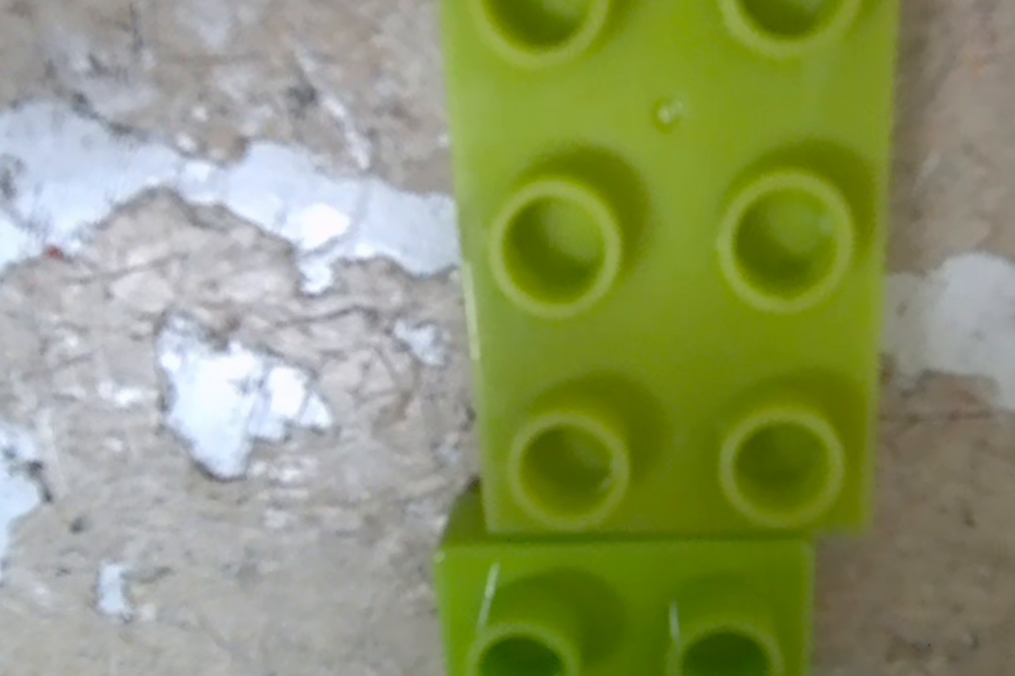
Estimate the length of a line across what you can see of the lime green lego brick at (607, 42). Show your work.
Actual size ≈ 3.1 cm
Edges: (443, 42), (895, 42)
Size in the image = 895 - 443 = 452 px
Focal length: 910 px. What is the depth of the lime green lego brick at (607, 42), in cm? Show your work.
Depth = focal length × actual size / size in the image = 910 × 3.1 / 452 = 6.2 cm
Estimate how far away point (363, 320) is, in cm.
8.0
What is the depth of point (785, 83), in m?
0.062
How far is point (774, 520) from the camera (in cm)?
6.9
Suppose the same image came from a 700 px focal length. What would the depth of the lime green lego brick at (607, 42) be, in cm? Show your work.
Depth = focal length × actual size / size in the image = 700 × 3.1 / 452 = 4.8 cm
